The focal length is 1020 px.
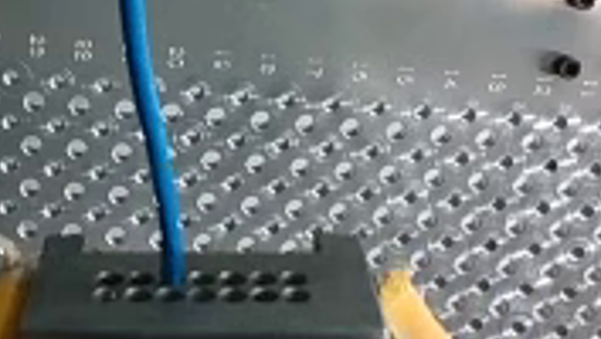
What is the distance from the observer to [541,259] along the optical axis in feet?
1.592

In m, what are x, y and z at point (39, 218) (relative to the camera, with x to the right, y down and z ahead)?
(-0.118, 0.022, 0.451)

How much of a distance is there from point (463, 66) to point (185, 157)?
0.417ft

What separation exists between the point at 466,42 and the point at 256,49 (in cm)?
9.0

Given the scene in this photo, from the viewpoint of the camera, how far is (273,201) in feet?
1.515

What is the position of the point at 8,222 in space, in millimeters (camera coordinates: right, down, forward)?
(-131, 24, 450)

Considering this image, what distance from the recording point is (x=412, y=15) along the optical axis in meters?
0.443

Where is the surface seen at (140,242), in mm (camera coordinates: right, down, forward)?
(-72, 33, 459)

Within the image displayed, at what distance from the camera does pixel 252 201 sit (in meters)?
0.463

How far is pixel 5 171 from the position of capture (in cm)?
44.3

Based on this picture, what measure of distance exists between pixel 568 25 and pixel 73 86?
0.701 ft

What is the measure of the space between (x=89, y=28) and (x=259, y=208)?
0.363 feet

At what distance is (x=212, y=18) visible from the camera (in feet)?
1.420

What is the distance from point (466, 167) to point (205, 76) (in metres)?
0.124

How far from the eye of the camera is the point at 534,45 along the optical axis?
45.4 cm

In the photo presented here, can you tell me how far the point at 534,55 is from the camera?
455mm

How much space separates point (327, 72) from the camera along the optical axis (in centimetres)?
44.6
